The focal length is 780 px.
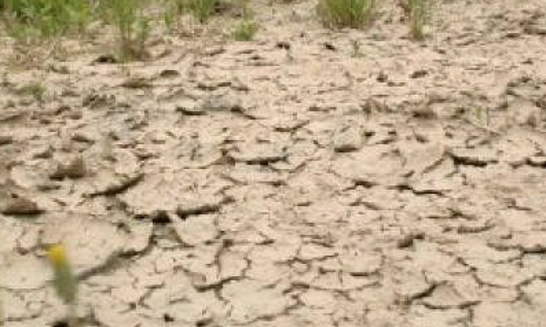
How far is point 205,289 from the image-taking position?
1587 millimetres

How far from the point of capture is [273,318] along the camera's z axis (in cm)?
150

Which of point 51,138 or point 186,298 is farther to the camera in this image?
point 51,138

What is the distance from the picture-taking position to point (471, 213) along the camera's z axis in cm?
182

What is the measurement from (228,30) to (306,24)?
13.1 inches

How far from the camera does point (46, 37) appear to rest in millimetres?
2920

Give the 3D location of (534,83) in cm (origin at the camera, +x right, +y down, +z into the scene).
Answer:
(82, -25, 249)

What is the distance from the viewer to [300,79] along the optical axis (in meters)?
2.58

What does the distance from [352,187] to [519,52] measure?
1.14 meters

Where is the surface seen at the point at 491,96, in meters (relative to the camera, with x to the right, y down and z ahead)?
(0.67, -0.20, 2.40)

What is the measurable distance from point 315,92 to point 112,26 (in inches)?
40.5

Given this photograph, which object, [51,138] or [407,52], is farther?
[407,52]

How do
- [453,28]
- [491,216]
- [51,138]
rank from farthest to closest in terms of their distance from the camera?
[453,28] > [51,138] > [491,216]

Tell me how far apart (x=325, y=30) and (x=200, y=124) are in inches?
38.7

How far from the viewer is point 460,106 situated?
2.33 meters

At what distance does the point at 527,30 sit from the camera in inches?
118

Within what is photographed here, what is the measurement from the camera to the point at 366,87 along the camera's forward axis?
2.50 metres

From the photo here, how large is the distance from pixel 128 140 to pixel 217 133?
0.25 meters

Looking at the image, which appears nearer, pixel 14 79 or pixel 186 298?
pixel 186 298

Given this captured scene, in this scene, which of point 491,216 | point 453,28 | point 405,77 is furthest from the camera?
point 453,28

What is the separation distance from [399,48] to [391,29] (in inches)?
9.6

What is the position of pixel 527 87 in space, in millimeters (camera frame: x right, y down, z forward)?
(796, -239, 2469)

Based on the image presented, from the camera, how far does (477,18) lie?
3.20m
